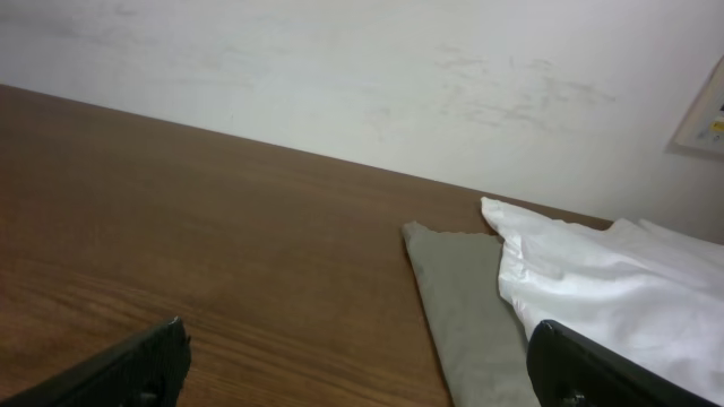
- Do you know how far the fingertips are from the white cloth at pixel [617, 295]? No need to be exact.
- 38cm
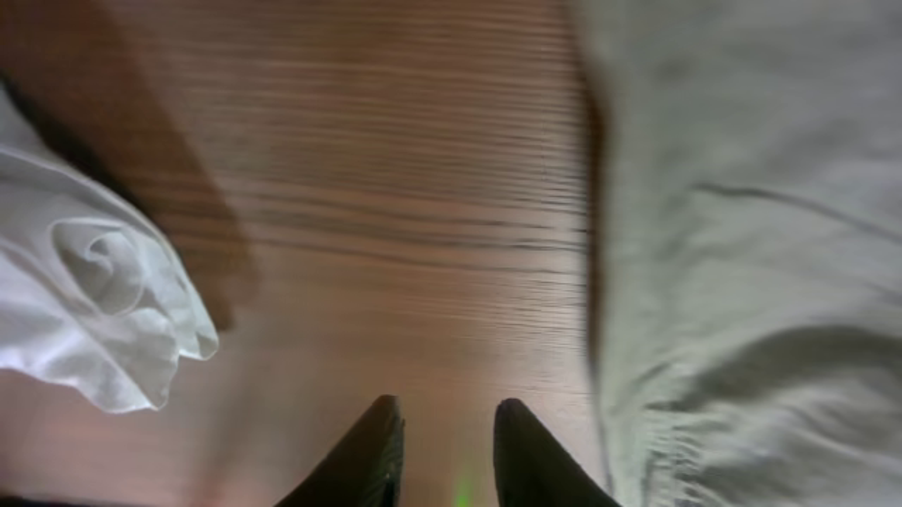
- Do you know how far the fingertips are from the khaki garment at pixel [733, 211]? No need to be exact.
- 10cm
